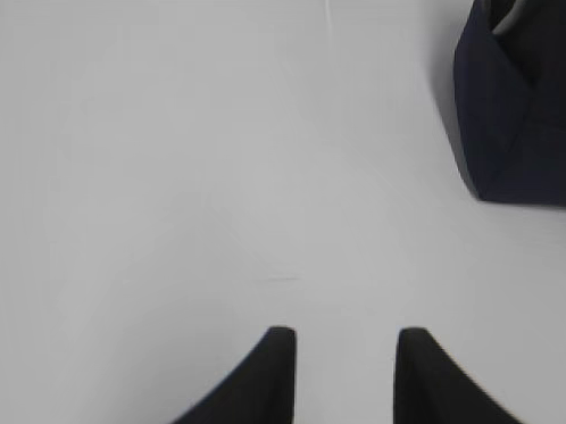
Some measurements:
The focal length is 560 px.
The remaining forward travel before the fingers are even with the bag near (564, 71) is 29.9 cm.
Lining up the fingers on the bag near (564, 71) means moving them 14.7 cm to the right and 4.4 cm up.
